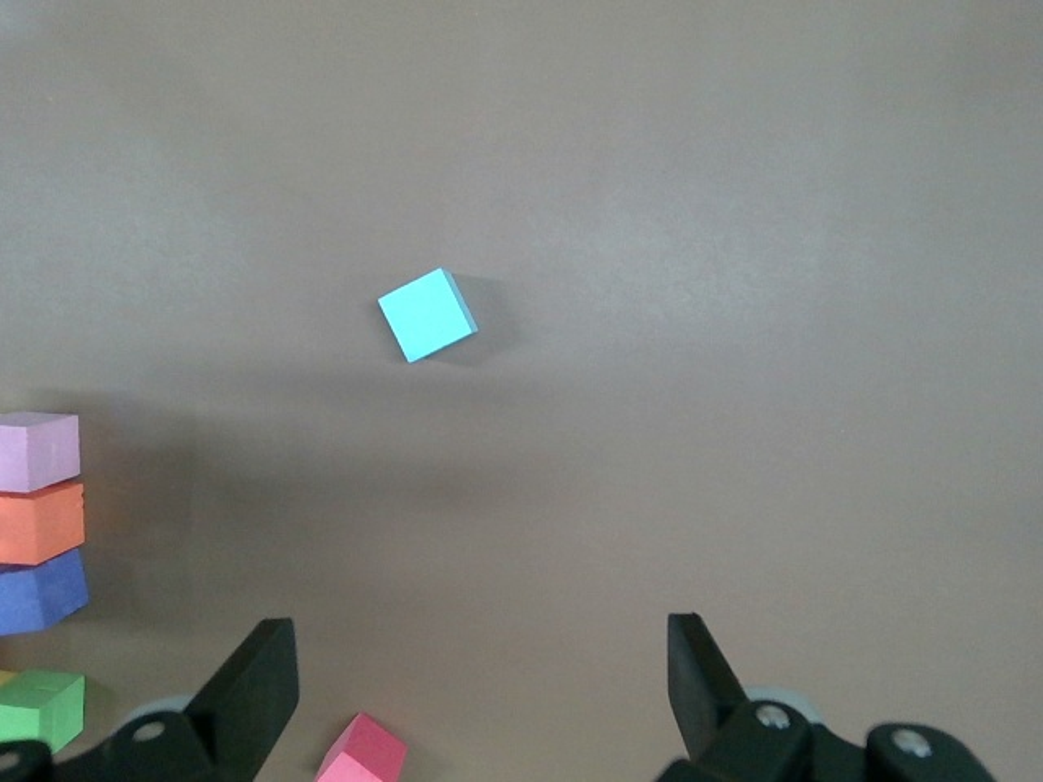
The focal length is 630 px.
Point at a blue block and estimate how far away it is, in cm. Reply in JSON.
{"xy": [426, 310], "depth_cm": 51.6}
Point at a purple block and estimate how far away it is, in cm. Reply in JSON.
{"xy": [38, 440], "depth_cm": 56.2}
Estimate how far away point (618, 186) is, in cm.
55.8
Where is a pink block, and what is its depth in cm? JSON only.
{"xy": [367, 753], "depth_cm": 59.3}
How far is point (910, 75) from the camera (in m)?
0.536
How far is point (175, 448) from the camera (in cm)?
60.5
